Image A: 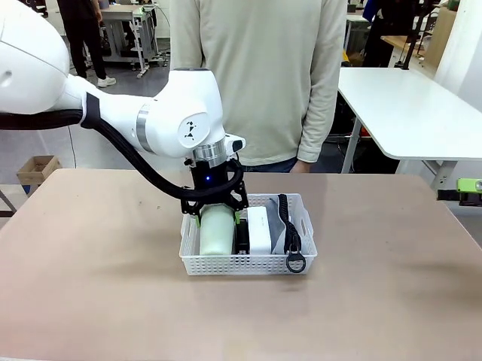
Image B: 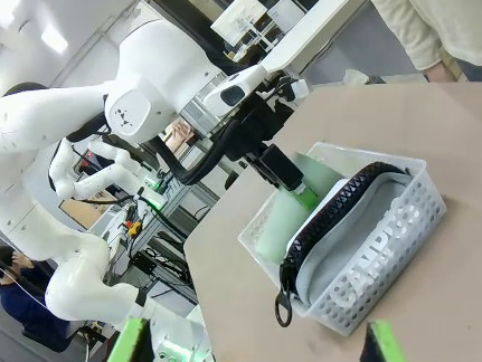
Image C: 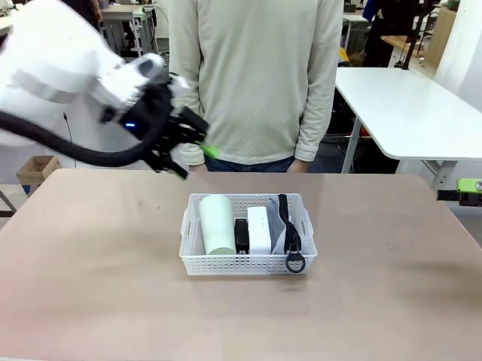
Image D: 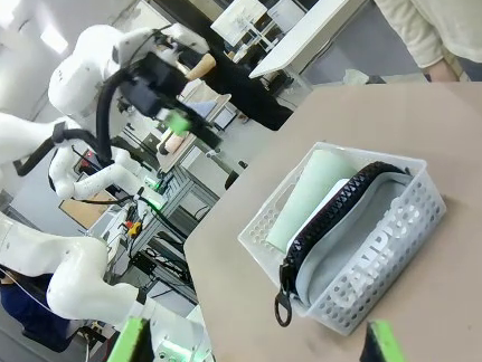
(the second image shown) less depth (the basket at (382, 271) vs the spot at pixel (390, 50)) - the basket at (382, 271)
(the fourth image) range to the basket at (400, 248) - 16.5 inches
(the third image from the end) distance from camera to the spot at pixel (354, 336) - 16.5 inches
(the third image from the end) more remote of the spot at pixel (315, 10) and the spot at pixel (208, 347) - the spot at pixel (315, 10)
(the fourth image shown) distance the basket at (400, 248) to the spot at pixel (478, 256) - 3.5 inches
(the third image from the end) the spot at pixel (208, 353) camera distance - 34.8 inches
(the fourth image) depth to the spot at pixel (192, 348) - 36.6 inches
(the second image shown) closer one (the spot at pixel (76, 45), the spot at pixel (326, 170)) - the spot at pixel (326, 170)
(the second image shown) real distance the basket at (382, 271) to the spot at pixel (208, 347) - 24.3 inches
